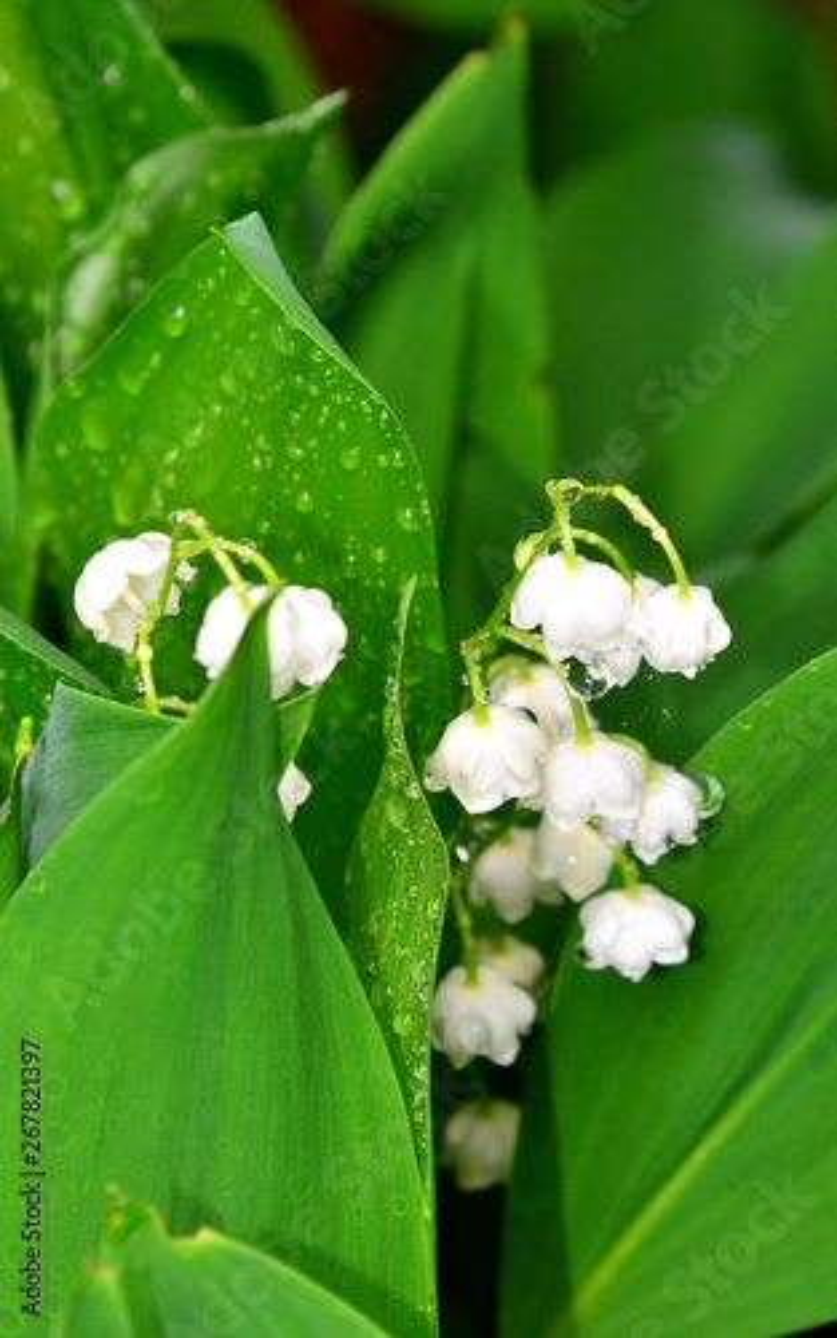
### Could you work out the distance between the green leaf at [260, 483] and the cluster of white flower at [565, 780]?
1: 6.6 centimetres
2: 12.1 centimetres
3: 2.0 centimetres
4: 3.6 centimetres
4

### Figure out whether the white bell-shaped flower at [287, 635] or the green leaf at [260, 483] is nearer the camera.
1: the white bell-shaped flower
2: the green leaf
1

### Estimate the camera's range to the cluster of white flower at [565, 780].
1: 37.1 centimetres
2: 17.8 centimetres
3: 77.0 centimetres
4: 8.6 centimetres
2

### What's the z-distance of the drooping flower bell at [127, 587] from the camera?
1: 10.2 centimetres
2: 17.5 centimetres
2

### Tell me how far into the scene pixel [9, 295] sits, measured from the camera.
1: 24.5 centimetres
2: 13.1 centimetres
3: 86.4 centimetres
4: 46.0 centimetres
1

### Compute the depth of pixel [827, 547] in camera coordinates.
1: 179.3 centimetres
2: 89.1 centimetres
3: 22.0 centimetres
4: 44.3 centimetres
3

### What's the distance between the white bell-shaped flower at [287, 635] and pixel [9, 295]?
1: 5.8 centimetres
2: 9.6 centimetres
2

